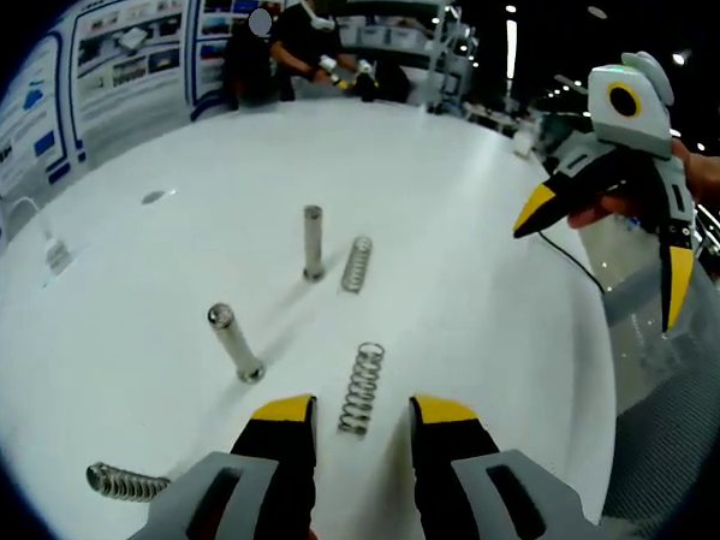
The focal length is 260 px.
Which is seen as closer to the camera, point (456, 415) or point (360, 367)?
point (456, 415)

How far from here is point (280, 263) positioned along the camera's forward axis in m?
0.198

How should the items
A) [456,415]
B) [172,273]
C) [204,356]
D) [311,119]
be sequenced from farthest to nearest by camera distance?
[311,119], [172,273], [204,356], [456,415]

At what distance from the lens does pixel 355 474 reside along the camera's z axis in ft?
0.317

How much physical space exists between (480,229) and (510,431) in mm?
228

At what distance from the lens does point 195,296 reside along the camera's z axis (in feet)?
0.533

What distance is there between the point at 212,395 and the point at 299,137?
508mm

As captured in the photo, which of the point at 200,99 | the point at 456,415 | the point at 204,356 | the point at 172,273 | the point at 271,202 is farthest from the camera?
the point at 200,99

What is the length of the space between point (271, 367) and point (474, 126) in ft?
4.747

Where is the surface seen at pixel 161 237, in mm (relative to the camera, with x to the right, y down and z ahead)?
(-206, -36, 206)

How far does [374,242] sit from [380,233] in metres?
0.016

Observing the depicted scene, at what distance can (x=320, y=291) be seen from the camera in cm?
18.3

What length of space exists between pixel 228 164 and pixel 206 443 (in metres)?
0.390

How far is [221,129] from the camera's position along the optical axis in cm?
56.0

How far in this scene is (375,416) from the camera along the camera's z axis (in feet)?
0.399

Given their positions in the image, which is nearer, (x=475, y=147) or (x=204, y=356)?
(x=204, y=356)

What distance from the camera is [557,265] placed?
25.2cm

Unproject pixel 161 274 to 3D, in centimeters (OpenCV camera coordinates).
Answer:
(-17.1, 0.3, 17.2)

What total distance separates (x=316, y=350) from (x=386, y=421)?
0.059 metres

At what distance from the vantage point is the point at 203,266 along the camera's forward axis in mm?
186

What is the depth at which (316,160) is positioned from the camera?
37.5 centimetres

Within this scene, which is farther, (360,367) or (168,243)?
(168,243)

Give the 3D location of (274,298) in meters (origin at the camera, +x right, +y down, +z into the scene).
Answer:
(-0.060, 0.020, 0.172)
